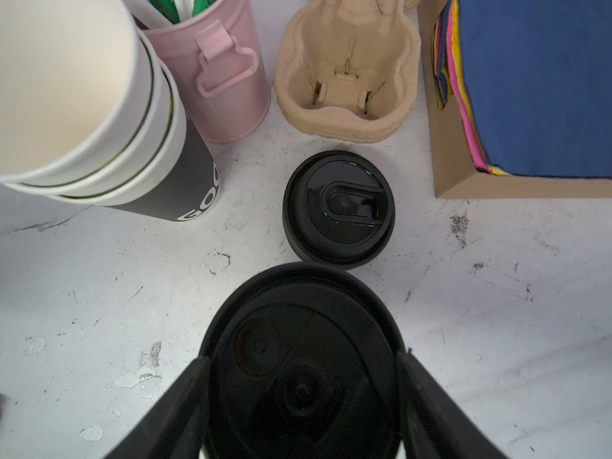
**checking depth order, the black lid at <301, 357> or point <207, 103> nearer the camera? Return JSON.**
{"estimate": "black lid at <301, 357>"}

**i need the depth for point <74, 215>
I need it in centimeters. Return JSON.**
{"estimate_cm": 23.3}

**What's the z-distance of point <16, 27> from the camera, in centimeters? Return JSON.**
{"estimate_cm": 10.9}

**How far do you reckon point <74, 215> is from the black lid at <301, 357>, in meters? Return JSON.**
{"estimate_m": 0.259}

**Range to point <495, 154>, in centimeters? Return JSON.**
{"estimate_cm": 17.8}

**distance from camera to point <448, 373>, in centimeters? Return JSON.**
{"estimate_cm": 21.1}

